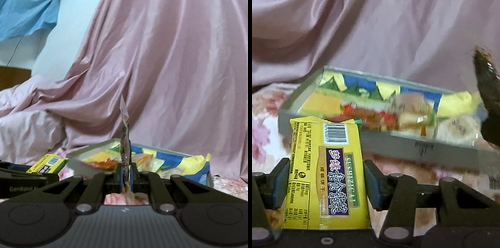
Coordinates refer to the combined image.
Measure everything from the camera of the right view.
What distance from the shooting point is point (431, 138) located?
28.0cm

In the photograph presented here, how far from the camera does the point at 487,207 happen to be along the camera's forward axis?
0.255 feet

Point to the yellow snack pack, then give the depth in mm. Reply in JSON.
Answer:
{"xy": [326, 175], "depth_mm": 133}

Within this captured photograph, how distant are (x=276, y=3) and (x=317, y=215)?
1.237 feet

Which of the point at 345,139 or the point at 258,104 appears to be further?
the point at 258,104

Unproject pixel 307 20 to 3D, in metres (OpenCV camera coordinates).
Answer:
(-0.131, -0.207, 0.429)

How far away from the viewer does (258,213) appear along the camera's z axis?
65 mm

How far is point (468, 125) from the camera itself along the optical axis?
12.48 inches

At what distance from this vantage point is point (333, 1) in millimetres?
453

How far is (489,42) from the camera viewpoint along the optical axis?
585mm

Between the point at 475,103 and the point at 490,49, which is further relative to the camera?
the point at 490,49

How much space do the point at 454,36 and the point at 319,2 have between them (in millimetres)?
341

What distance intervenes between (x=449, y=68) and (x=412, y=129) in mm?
387

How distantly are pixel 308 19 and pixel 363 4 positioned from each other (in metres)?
0.20

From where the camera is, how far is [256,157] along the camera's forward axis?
30.7 centimetres

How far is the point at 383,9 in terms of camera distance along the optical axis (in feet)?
1.86

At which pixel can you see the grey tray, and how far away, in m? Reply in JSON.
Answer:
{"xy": [417, 148], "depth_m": 0.283}

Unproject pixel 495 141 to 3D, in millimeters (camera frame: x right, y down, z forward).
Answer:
(94, 14, 168)

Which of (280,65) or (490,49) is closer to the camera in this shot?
(280,65)
